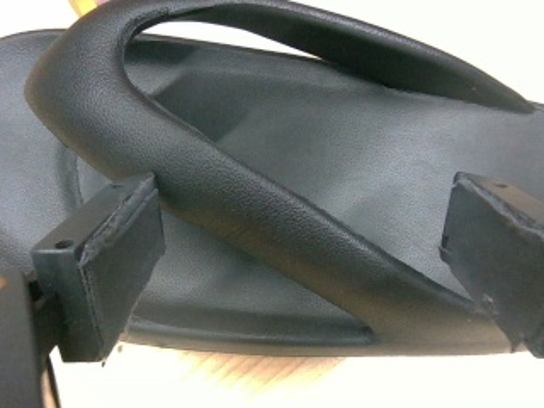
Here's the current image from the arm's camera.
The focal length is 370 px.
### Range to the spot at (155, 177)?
About 10 centimetres.

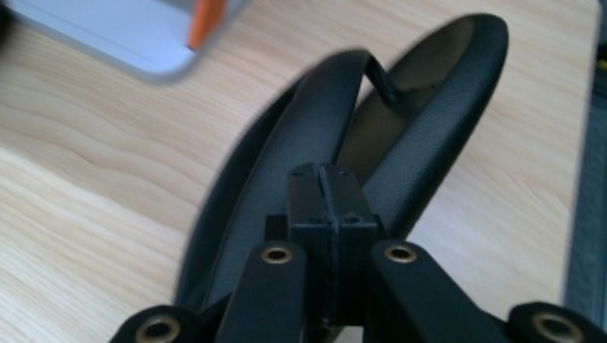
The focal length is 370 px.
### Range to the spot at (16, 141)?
About 21 centimetres.

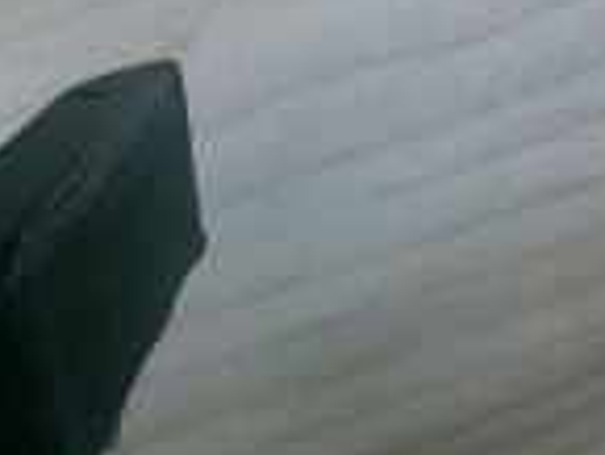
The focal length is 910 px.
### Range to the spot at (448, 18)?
About 14 centimetres.

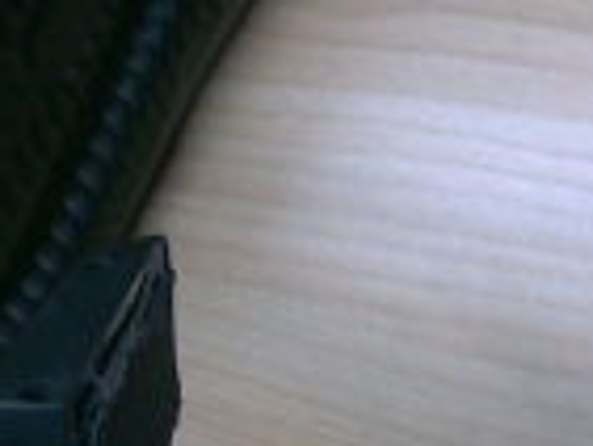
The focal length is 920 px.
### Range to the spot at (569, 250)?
About 18 centimetres.

